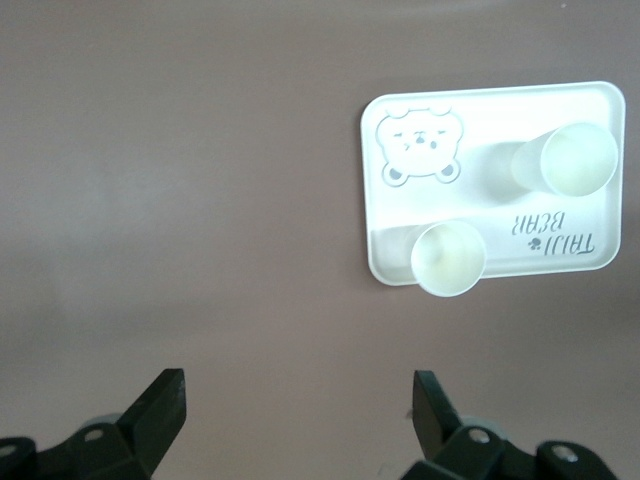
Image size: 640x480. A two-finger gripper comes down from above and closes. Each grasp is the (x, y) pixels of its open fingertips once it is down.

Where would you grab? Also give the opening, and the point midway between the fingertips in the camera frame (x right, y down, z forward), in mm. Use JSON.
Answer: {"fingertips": [[421, 290], [468, 220]], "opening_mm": 90, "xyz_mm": [131, 12, 415]}

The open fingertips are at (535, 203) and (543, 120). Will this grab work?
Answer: Yes

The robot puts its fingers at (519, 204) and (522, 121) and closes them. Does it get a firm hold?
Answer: No

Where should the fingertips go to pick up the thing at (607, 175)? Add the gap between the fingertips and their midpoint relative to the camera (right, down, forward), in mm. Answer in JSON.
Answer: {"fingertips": [[559, 118], [562, 204]], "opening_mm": 90, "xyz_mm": [253, -87, 408]}

